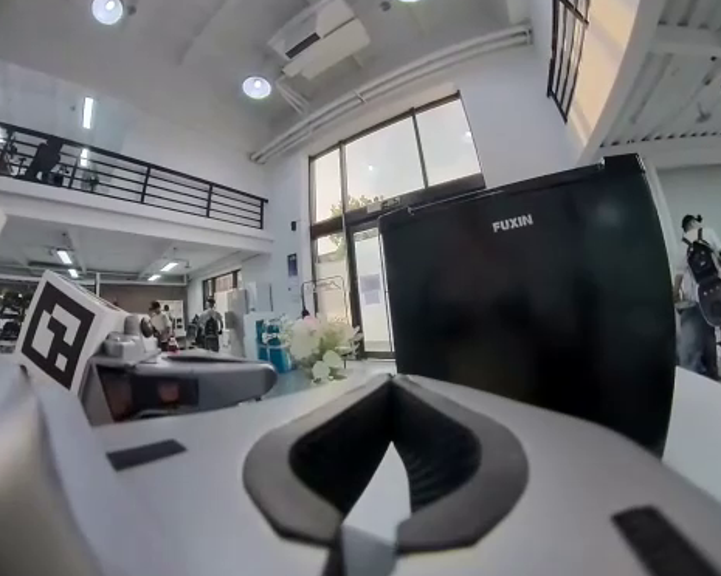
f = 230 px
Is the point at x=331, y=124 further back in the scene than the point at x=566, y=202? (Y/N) Y
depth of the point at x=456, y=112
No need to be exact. I'd estimate 317 cm.
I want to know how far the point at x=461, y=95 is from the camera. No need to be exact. About 284 cm from the camera.
